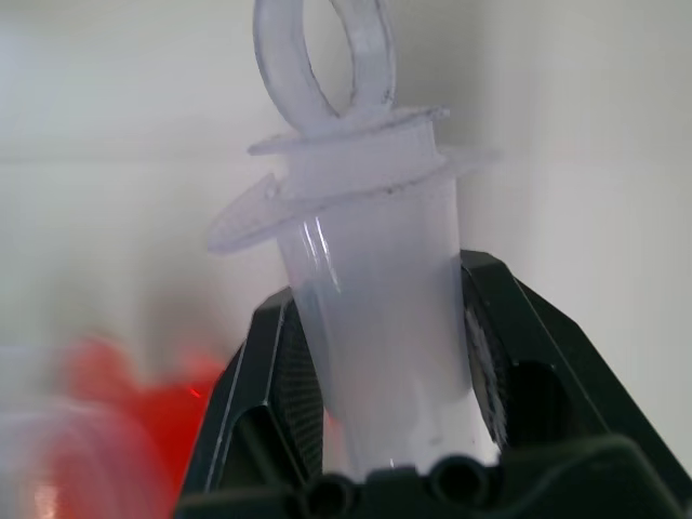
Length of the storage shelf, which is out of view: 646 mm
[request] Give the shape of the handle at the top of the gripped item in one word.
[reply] Ring
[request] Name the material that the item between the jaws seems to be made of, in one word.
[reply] Plastic
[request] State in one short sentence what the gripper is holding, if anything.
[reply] The gripper is holding a translucent white syringe.
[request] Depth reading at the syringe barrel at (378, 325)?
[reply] ~7.7 cm
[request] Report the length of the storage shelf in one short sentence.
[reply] The storage shelf is 646 mm long.
